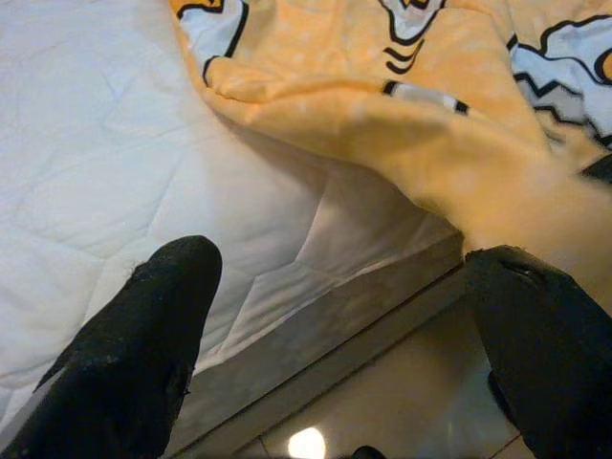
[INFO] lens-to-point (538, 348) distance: 0.072 m
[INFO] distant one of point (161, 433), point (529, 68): point (529, 68)
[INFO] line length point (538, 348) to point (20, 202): 0.352 m
